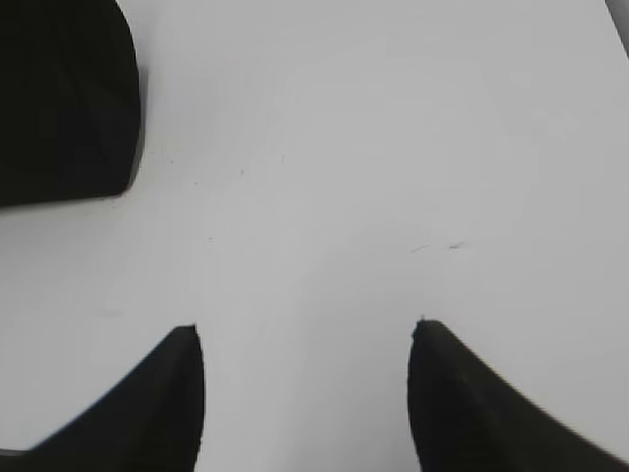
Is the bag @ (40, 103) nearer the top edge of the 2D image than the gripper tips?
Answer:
Yes.
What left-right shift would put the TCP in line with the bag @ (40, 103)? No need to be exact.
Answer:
Roughly 17 centimetres to the left for the bag @ (40, 103).
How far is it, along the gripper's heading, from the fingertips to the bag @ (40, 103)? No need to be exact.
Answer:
Still 28 centimetres.
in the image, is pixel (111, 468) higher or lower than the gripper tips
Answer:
In the image, pixel (111, 468) appears lower than the gripper tips.
